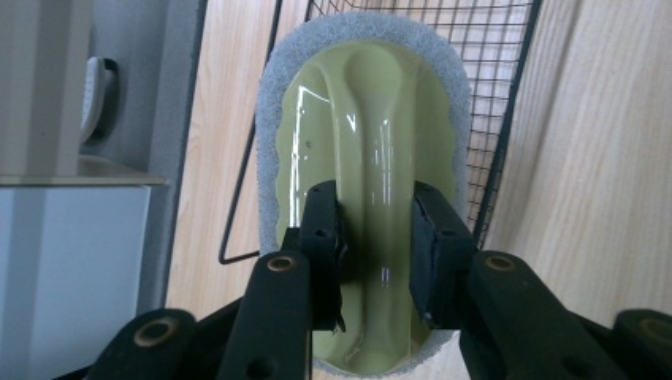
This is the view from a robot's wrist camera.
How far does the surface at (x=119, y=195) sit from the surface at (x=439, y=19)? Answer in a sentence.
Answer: The vector from the surface at (x=439, y=19) to the surface at (x=119, y=195) has a length of 1284 millimetres.
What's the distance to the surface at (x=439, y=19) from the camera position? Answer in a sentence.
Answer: The surface at (x=439, y=19) lies at roughly 269 millimetres from the camera.
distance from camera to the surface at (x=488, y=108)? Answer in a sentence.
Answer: From the viewpoint of this photo, the surface at (x=488, y=108) is 253 millimetres away.
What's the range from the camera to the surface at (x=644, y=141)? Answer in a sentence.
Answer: Measured from the camera, the surface at (x=644, y=141) is 209 millimetres away.
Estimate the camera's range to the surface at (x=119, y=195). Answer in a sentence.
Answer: The surface at (x=119, y=195) is at a depth of 1216 millimetres.
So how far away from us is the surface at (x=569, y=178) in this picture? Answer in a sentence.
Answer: In this image, the depth of the surface at (x=569, y=178) is roughly 230 millimetres.
